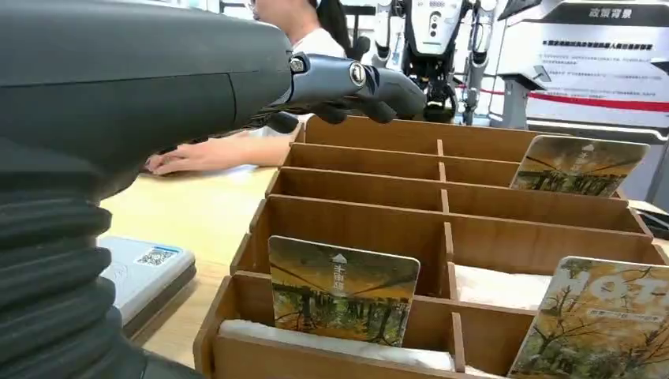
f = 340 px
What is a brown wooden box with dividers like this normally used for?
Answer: It is normally used for sorting and storing small items in separate compartments.
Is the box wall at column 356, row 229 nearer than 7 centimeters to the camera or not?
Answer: no
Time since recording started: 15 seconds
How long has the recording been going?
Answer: 15 seconds
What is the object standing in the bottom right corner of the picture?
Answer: It is a card printed with an autumn forest scene.
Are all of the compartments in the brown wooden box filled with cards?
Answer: No, many of the compartments have no card in them.
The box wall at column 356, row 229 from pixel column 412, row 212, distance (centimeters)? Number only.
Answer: 2.9
